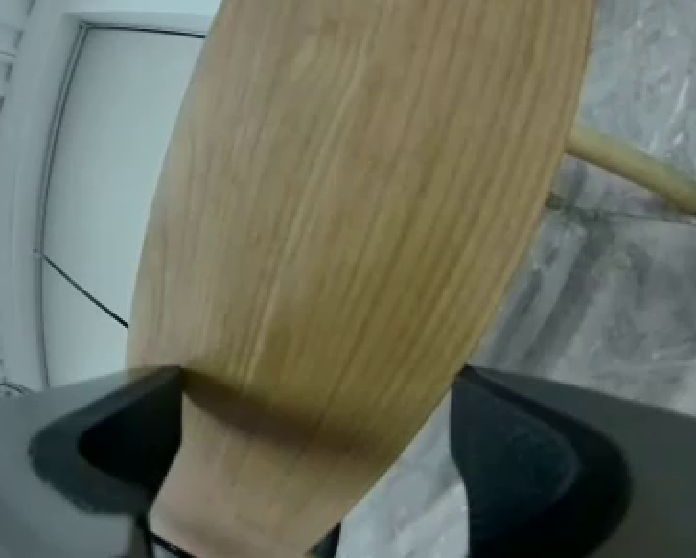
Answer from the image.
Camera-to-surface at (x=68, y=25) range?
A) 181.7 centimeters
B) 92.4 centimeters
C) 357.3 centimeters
B

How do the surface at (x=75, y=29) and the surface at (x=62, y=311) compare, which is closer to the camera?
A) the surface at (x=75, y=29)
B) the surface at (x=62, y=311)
A

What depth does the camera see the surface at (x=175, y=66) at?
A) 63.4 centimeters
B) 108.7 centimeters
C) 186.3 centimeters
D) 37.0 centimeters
B

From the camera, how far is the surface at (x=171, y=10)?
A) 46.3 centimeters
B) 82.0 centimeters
B

